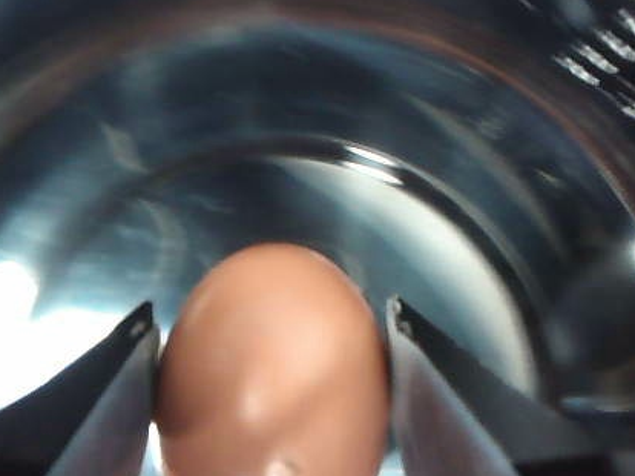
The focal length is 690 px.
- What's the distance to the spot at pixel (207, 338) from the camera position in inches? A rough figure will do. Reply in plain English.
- Approximately 4 in.
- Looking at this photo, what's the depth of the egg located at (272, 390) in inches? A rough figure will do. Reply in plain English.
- I'd say 4 in.
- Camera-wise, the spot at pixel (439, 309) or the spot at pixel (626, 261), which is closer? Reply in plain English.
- That would be the spot at pixel (626, 261).
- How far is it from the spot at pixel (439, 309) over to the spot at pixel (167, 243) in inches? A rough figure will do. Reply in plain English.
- Around 3 in.
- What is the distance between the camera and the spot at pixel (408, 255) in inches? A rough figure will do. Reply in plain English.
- 7 in or so.
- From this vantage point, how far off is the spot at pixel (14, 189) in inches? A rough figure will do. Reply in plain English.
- Estimated at 7 in.
